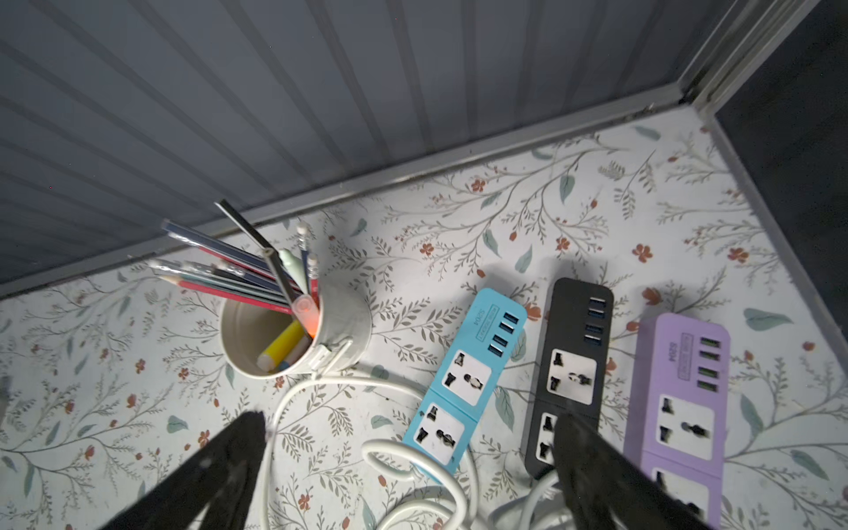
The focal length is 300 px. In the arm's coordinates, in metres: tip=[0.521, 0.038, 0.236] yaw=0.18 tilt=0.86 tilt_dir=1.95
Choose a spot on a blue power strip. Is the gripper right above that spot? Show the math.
Blue power strip: at (464, 385)
Where the gripper would land: (460, 402)
Gap right in the picture ≈ 0.004 m
Gap up in the picture ≈ 0.013 m
Picture right, in the arm's axes = (cos(yaw), sin(yaw)) = (cos(0.18), sin(0.18)) = (0.984, 0.179)
Picture up, in the arm's axes = (-sin(yaw), cos(yaw)) = (-0.179, 0.984)
Move = gap right · picture right + gap up · picture up = 0.004 · (0.984, 0.179) + 0.013 · (-0.179, 0.984) = (0.002, 0.014) m
New position = tip + move = (0.521, 0.038) + (0.002, 0.014) = (0.523, 0.052) m
Length of the move = √(0.002² + 0.014²) = 0.014 m
Lined up (within 0.02 m)? 0.014 < 0.02, so yes
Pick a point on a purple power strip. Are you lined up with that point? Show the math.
Purple power strip: at (683, 399)
Where the gripper would land: (460, 402)
Gap right in the picture ≈ 0.169 m
Gap up in the picture ≈ 0.005 m
Picture right, in the arm's axes = (cos(yaw), sin(yaw)) = (cos(0.18), sin(0.18)) = (0.984, 0.179)
Picture up, in the arm's axes = (-sin(yaw), cos(yaw)) = (-0.179, 0.984)
Move = gap right · picture right + gap up · picture up = 0.169 · (0.984, 0.179) + 0.005 · (-0.179, 0.984) = (0.165, 0.035) m
New position = tip + move = (0.521, 0.038) + (0.165, 0.035) = (0.686, 0.073) m
Length of the move = √(0.165² + 0.035²) = 0.169 m
Lined up (within 0.02 m)? 0.169 ≥ 0.02, so no
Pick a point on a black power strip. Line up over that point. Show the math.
Black power strip: at (570, 367)
Where the gripper would land: (460, 402)
Gap right in the picture ≈ 0.093 m
Gap up in the picture ≈ 0.027 m
Picture right, in the arm's axes = (cos(yaw), sin(yaw)) = (cos(0.18), sin(0.18)) = (0.984, 0.179)
Picture up, in the arm's axes = (-sin(yaw), cos(yaw)) = (-0.179, 0.984)
Move = gap right · picture right + gap up · picture up = 0.093 · (0.984, 0.179) + 0.027 · (-0.179, 0.984) = (0.087, 0.043) m
New position = tip + move = (0.521, 0.038) + (0.087, 0.043) = (0.608, 0.081) m
Length of the move = √(0.087² + 0.043²) = 0.097 m
Lined up to begin with (within 0.02 m)? 0.097 ≥ 0.02, so no
